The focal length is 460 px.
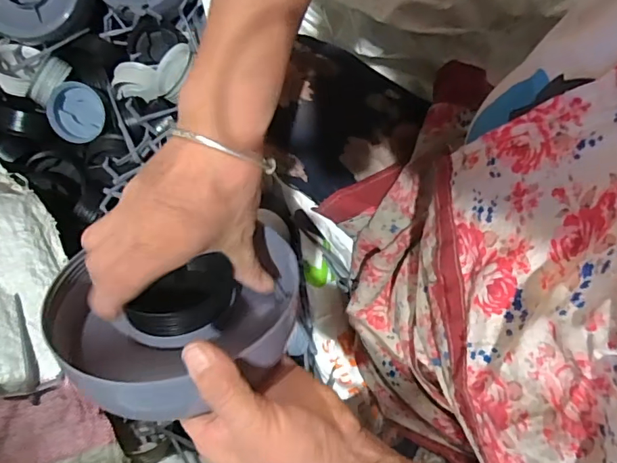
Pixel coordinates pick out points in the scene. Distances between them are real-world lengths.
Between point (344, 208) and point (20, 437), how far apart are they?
0.392m

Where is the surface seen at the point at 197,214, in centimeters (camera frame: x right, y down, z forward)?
(-6.3, -1.0, 26.2)

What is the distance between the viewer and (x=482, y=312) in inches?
10.06

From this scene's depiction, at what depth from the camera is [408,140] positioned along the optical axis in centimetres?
39.6

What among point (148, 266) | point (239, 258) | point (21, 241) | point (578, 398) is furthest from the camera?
point (21, 241)

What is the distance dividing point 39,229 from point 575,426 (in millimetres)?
526

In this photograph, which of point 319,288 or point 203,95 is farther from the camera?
point 319,288

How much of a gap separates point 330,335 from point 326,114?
0.258m

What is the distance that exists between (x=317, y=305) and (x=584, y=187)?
36.6 cm

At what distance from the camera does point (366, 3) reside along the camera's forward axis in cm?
52.6

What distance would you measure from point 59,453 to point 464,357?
16.30 inches

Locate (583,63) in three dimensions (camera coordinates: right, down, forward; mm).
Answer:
(116, -70, 195)

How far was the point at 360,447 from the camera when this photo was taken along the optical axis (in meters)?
0.266

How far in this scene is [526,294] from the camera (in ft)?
0.761

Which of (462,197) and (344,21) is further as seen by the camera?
(344,21)

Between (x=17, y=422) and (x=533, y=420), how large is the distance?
0.481 meters

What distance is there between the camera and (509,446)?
0.232m

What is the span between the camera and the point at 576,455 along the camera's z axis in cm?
19.5

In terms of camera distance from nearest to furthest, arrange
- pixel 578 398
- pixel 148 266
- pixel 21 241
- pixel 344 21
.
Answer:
pixel 578 398
pixel 148 266
pixel 21 241
pixel 344 21

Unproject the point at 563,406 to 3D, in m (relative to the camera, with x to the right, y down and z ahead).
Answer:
(0.111, 0.076, 0.202)

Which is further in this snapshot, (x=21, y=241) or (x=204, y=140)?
(x=21, y=241)

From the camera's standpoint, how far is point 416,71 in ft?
2.392

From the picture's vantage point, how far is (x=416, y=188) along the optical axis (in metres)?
0.394
